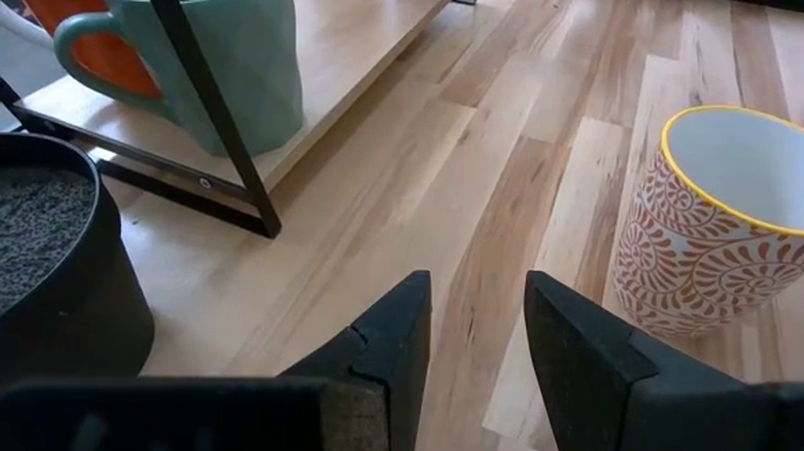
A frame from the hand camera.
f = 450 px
Query: After rotating the frame by 180°, which direction from the orange mug at x=62, y=3, left or right, would you look to find the black frame post at x=207, y=94?
Result: left
Query: Which direction, right or left, would you tug the teal mug at x=219, y=46 to get it nearer the middle of the image?
Result: right
Query: If I flick the leaf-patterned mug at x=735, y=224 sideways toward whichever left-or-right border of the image is farthest, does it go left or right?
Result: left
Query: If the aim is to nudge the leaf-patterned mug at x=735, y=224 so it ends up nearer the teal mug at x=219, y=46, should the gripper contact the leaf-patterned mug at x=735, y=224 on its left or right side from the camera's perspective?
Result: right
Query: Is a leftward sweep from the image centre the one that risks meeting the orange mug at x=62, y=3?
Result: yes
